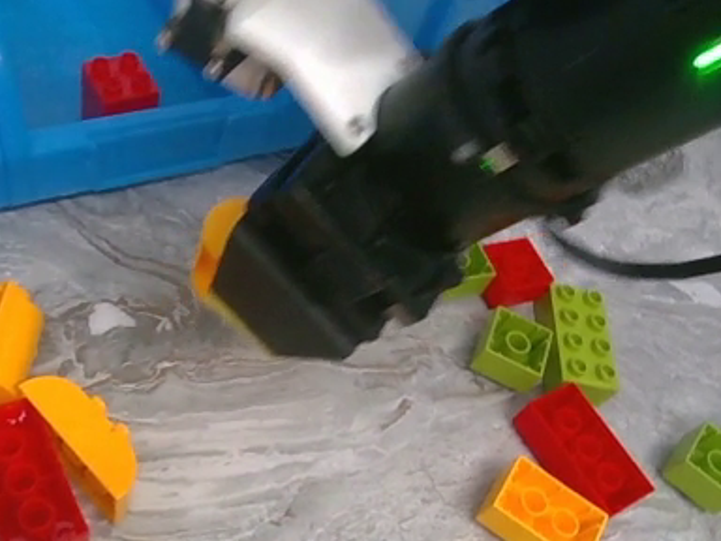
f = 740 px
With the gripper camera fixed, should the lime green lego near (710, 468) be shifted right or left to centre it horizontally? Return JSON. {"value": "left"}
Look at the red block near (560, 427): is the lime green lego near (710, 468) to its left or its right in the photo? Return JSON. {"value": "right"}
Is the red block near (560, 427) more than 0.8 inches wide? Return JSON. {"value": true}
